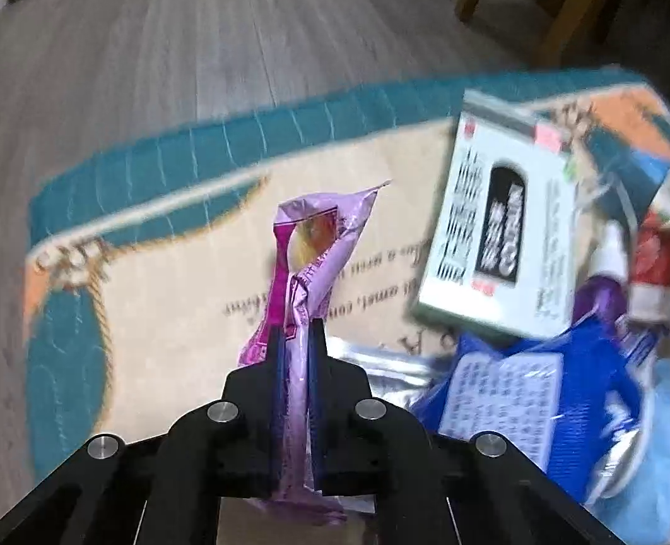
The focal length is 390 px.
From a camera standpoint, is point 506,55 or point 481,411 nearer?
point 481,411

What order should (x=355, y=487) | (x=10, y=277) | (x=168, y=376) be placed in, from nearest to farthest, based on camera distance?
1. (x=355, y=487)
2. (x=168, y=376)
3. (x=10, y=277)

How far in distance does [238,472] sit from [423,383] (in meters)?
0.101

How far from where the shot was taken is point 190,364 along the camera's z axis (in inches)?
6.24

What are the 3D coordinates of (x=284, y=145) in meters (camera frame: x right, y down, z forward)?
(-0.027, -0.067, 0.198)

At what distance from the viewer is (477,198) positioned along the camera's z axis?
0.562ft

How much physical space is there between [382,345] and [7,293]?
52.8 centimetres

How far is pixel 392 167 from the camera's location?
0.651 ft

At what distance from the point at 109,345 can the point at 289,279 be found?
0.100 meters

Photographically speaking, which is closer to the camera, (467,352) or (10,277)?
(467,352)

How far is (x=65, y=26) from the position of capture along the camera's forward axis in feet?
2.174

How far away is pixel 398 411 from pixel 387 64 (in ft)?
2.007

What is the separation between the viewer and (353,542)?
13.2 centimetres

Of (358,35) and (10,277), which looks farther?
(358,35)

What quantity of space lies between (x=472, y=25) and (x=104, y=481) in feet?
2.771

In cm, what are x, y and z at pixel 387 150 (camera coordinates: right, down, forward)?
(2.9, -6.5, 20.2)

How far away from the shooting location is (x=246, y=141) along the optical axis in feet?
0.650

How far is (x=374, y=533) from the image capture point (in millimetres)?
134

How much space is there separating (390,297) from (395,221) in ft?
0.125

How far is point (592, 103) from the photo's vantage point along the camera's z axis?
228 mm

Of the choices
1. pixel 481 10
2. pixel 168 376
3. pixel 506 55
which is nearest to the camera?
pixel 168 376

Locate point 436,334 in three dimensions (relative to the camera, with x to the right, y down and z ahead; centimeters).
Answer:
(4.6, 2.8, 16.8)

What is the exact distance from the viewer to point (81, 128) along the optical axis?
0.513 meters
